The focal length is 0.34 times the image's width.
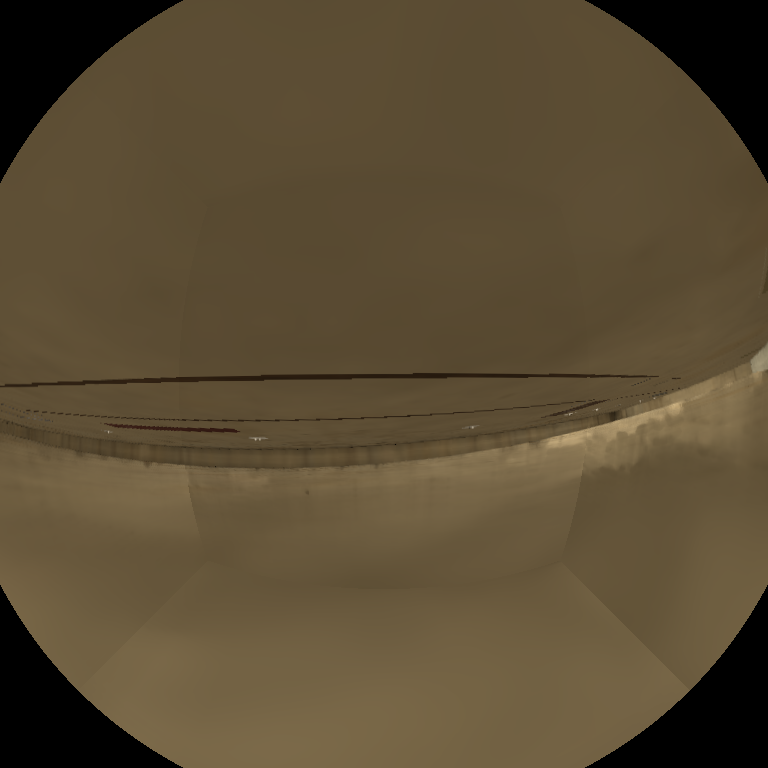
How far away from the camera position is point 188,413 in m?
0.458

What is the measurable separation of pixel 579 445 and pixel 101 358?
94.4 centimetres

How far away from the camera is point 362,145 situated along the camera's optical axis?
0.214 ft

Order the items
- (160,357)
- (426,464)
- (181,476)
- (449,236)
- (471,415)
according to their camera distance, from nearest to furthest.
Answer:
(449,236), (160,357), (181,476), (471,415), (426,464)

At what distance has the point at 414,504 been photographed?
234mm

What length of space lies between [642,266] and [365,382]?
0.334m

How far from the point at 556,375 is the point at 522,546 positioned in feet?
1.354

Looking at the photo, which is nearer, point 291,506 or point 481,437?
point 291,506

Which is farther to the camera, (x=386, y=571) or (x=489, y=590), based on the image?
(x=386, y=571)

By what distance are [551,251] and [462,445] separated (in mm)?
2393

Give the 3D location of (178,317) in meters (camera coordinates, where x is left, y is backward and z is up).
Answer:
(0.152, -0.147, 0.049)

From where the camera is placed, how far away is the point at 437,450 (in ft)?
7.422

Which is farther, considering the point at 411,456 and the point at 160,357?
the point at 411,456

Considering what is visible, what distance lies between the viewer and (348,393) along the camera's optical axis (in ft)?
1.303

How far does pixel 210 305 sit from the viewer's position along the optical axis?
0.144 metres

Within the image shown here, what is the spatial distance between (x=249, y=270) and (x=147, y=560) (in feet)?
0.517

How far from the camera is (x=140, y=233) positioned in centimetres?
7.2

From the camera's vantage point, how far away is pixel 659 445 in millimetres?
187

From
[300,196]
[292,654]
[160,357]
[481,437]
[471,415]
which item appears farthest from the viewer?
[481,437]

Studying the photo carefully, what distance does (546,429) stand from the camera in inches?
103.30

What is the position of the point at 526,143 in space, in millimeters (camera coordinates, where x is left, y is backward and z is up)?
(-55, -59, 92)

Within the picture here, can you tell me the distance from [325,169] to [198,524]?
0.229 metres

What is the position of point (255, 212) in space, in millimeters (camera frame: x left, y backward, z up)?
(56, -87, 75)
